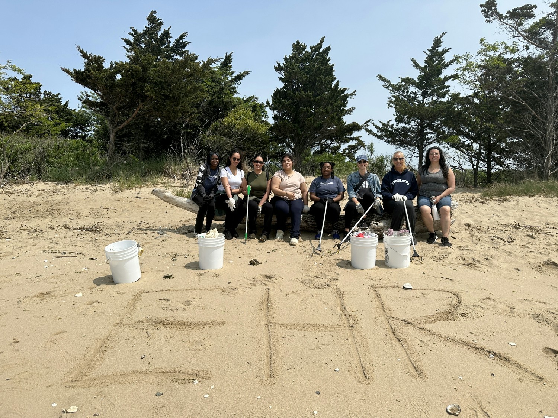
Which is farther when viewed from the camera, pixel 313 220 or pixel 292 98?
pixel 292 98

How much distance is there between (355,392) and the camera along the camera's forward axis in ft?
7.31

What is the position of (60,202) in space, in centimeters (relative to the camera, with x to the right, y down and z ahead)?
(-532, -16, 836)

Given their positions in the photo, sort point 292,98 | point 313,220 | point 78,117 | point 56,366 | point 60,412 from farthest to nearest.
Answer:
point 78,117 → point 292,98 → point 313,220 → point 56,366 → point 60,412

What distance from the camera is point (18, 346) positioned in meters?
2.72

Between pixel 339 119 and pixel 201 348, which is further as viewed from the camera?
pixel 339 119

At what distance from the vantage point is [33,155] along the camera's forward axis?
10695mm

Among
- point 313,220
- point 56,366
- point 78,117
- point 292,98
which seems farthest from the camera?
point 78,117

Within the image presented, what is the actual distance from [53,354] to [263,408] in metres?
1.72

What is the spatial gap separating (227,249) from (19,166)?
8836mm

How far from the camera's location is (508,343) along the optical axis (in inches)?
107

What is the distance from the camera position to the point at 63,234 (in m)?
6.11

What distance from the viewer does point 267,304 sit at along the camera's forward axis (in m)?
3.44

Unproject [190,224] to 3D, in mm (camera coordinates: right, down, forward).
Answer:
(-1829, 314, 7062)

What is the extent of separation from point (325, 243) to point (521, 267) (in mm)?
2658

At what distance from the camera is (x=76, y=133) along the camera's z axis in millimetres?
25453

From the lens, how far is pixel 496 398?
216 centimetres

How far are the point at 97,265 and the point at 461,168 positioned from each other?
14.8m

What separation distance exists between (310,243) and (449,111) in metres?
13.6

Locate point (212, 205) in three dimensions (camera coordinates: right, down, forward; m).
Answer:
(-1.15, -0.06, 5.93)

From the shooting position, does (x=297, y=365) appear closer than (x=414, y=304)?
Yes

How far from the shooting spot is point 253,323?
306cm

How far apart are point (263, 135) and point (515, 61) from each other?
10.7 meters
